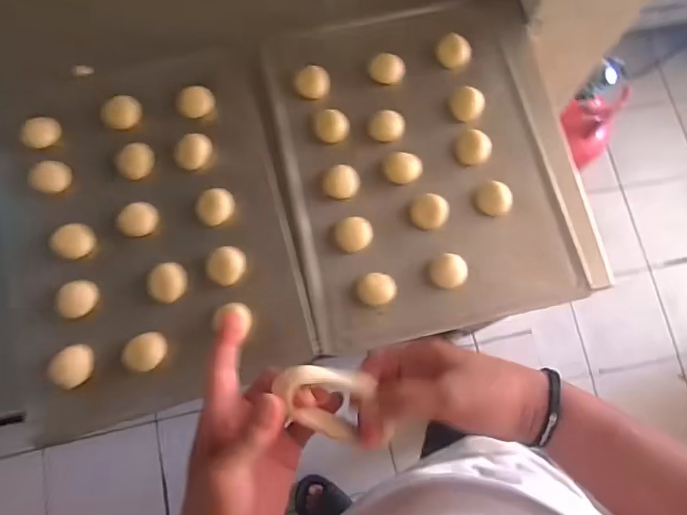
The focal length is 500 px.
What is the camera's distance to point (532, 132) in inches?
25.09

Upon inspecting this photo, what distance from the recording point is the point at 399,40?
0.670 meters

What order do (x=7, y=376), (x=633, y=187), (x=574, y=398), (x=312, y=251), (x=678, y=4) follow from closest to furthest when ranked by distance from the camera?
(x=574, y=398) < (x=312, y=251) < (x=7, y=376) < (x=678, y=4) < (x=633, y=187)

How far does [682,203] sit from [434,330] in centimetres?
160.9

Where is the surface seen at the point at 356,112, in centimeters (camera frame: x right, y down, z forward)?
(1.7, -19.4, 66.1)

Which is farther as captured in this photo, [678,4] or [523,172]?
[678,4]

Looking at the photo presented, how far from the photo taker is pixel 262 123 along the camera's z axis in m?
0.659

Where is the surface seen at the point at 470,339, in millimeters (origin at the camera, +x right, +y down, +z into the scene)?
(348, 225, 1357)

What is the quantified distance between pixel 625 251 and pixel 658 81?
0.660 metres

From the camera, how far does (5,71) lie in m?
0.740

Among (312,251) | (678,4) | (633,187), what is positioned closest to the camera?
(312,251)

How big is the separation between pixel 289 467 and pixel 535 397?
0.644ft

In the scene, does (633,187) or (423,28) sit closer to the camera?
(423,28)

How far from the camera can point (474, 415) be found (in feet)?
1.131

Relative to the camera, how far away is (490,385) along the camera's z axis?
13.65 inches

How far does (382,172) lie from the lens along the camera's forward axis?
2.090 ft

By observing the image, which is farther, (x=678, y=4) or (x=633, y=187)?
(x=633, y=187)

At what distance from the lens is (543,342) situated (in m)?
1.581

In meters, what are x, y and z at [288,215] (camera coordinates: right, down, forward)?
(-0.068, -0.053, 0.624)

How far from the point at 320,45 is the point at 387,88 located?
0.365 ft

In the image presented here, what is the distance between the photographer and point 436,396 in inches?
13.56

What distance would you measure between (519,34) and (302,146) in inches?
13.32

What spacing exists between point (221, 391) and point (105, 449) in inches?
47.30
